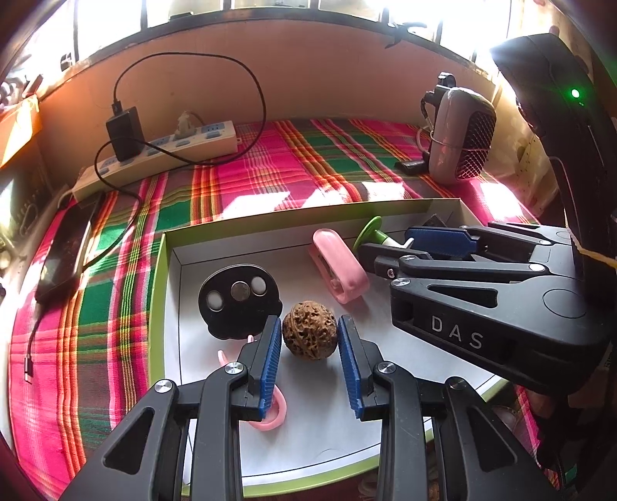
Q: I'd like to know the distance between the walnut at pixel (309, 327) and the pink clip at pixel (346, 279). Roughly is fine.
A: 39 mm
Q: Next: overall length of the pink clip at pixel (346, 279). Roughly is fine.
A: 48 mm
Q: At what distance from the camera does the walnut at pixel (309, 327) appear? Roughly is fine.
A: 110 mm
